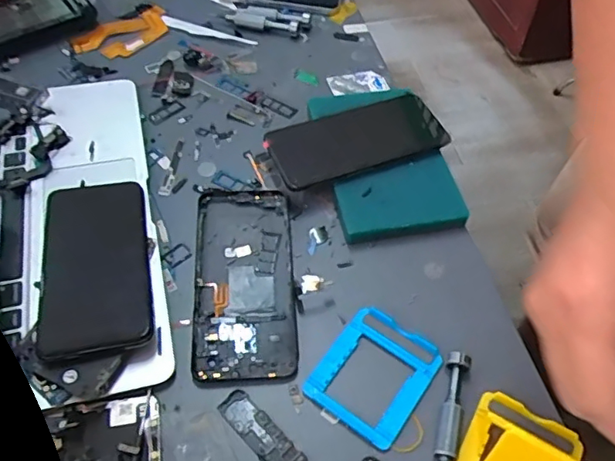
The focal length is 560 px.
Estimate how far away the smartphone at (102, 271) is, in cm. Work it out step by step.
Edges: (94, 185), (94, 354)
True span across the view ≈ 12.9 cm
Span in the image = 354 − 185 = 169 px
Distance from the camera = focal length × true span / span in the image = 560 × 12.9 / 169 = 42.7 cm
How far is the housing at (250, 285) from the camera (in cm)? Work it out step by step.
Edges: (243, 191), (243, 381)
True span across the view ≈ 15.0 cm
Span in the image = 381 − 191 = 190 px
Distance from the camera = focal length × true span / span in the image = 560 × 15.0 / 190 = 44.2 cm
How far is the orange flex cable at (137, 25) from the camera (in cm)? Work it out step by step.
Edges: (74, 52), (165, 12)
True span across the view ≈ 11.0 cm
Span in the image = √((165 − 74)² + (52 − 12)²) = 99 px
Distance from the camera = focal length × true span / span in the image = 560 × 11.0 / 99 = 62.2 cm
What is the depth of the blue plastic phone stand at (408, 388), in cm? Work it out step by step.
Edges: (414, 333), (346, 426)
True span across the view ≈ 8.3 cm
Span in the image = √((414 − 346)² + (426 − 333)²) = 115 px
Distance from the camera = focal length × true span / span in the image = 560 × 8.3 / 115 = 40.4 cm
